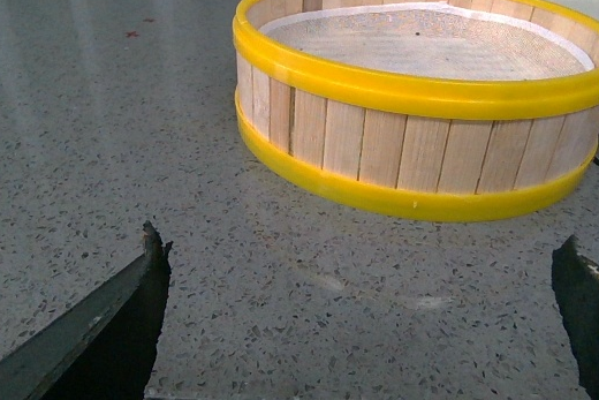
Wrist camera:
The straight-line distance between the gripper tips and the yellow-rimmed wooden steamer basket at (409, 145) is 10.3 centimeters.
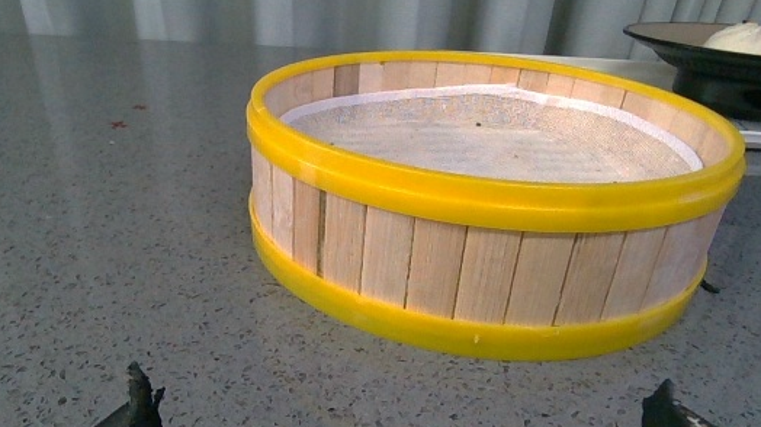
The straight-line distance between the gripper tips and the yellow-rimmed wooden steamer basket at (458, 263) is 10.3 centimeters.
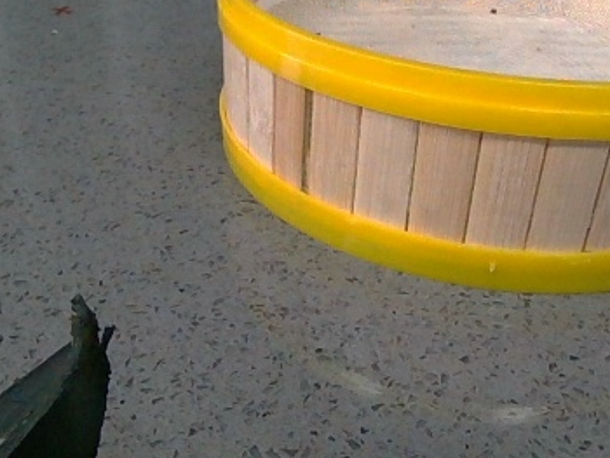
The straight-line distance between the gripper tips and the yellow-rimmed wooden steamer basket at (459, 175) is 10.5 centimeters.
